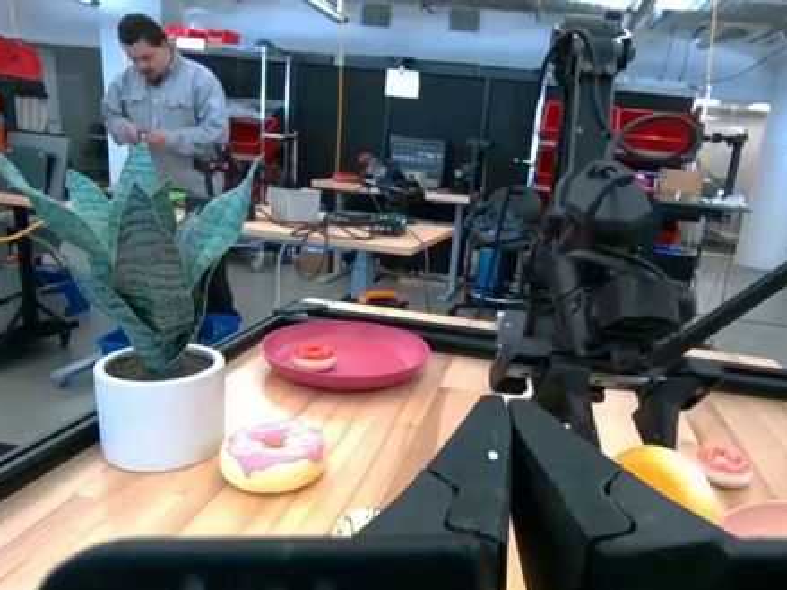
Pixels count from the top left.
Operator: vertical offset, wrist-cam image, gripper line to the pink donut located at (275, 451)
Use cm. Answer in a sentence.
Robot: In the tool frame, the up-or-down offset from the tool line to the pink donut located at (275, 451) is 18.4 centimetres down.
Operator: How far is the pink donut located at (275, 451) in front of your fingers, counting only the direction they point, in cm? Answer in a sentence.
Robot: Measured along the approach axis, the fingertips are short of the pink donut located at (275, 451) by 28.8 centimetres.
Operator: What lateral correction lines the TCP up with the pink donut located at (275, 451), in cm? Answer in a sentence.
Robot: Measured left/right from the fingertips, the pink donut located at (275, 451) sits 15.0 centimetres to the left.
